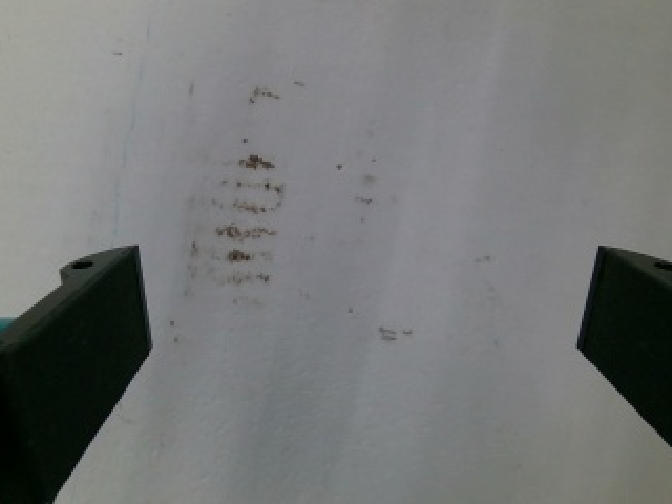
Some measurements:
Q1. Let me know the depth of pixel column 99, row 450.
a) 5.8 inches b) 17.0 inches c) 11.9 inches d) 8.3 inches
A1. d) 8.3 inches

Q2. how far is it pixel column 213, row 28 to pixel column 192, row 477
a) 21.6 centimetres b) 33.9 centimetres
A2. a) 21.6 centimetres

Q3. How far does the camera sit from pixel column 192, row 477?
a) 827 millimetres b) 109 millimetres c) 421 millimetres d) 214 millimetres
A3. d) 214 millimetres

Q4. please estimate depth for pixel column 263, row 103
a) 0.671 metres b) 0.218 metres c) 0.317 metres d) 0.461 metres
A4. b) 0.218 metres

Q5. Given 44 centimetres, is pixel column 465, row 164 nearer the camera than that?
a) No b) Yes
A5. b) Yes

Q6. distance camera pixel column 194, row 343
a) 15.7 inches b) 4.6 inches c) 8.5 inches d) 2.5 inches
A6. c) 8.5 inches

